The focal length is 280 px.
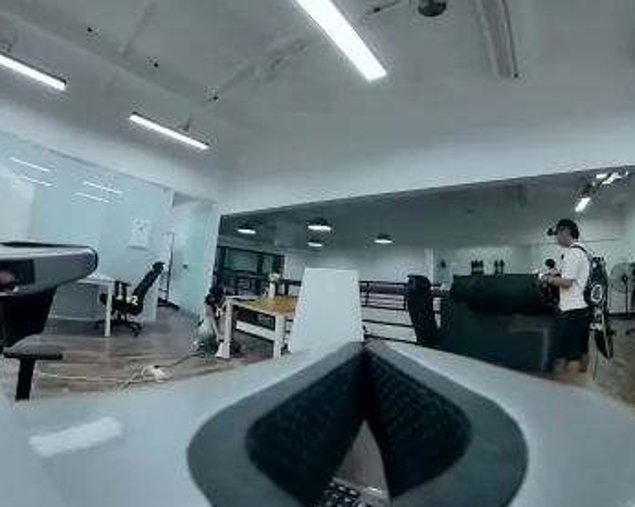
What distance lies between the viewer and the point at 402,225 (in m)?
5.387

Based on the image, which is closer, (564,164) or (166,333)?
(564,164)

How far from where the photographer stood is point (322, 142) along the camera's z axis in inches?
166.39

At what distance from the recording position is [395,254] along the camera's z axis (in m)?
5.427

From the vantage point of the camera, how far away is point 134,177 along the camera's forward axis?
175.32 inches

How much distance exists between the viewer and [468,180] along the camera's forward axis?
275.2cm

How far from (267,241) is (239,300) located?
2.674 m

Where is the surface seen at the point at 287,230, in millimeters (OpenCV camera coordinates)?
(-666, -491, 6051)

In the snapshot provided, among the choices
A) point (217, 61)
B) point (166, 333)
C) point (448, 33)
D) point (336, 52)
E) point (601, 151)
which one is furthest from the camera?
point (166, 333)

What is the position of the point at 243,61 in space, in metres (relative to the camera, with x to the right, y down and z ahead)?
(-1.135, -2.611, 3.271)

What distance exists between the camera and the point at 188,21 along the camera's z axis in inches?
100.42

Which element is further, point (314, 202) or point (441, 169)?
point (314, 202)

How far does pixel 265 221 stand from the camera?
594.1 centimetres

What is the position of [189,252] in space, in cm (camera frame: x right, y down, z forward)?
(-282.6, 3.4, 603.0)

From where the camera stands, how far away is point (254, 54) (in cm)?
309.3

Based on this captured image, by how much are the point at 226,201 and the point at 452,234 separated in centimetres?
483.3

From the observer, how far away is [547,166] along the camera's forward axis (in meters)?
2.171

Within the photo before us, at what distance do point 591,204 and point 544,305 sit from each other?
5499 millimetres

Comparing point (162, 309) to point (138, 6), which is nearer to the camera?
point (138, 6)

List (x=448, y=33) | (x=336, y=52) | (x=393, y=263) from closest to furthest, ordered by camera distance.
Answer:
(x=448, y=33) < (x=336, y=52) < (x=393, y=263)

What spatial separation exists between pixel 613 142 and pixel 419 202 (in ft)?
12.133

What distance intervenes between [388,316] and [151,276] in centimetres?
365.5

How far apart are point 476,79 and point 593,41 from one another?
1506mm
